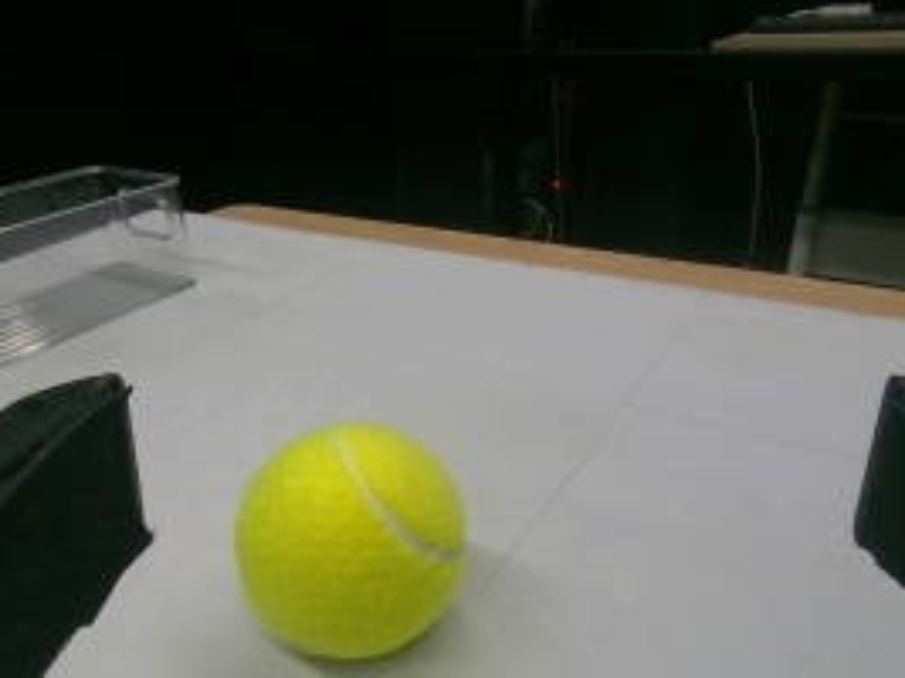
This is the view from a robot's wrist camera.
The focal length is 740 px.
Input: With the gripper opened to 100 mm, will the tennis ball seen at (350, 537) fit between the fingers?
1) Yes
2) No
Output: 1) Yes
